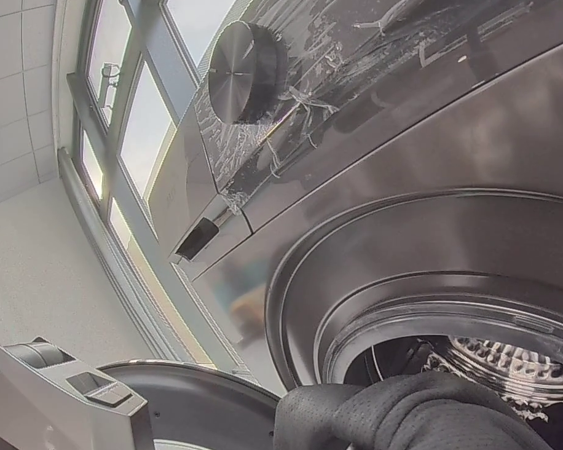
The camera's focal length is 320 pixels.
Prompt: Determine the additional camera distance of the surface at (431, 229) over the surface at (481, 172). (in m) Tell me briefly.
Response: Something like 0.032 metres.

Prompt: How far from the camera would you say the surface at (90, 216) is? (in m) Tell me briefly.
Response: It's roughly 3.464 metres from the lens.

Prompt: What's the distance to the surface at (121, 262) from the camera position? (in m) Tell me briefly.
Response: About 3.434 metres from the camera.

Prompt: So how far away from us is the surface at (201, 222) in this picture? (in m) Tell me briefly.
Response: 0.299 metres.

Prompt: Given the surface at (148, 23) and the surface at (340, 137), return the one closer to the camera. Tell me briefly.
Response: The surface at (340, 137) is nearer the lens.

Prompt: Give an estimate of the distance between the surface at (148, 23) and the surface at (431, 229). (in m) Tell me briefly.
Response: It comes to 1.796 metres.

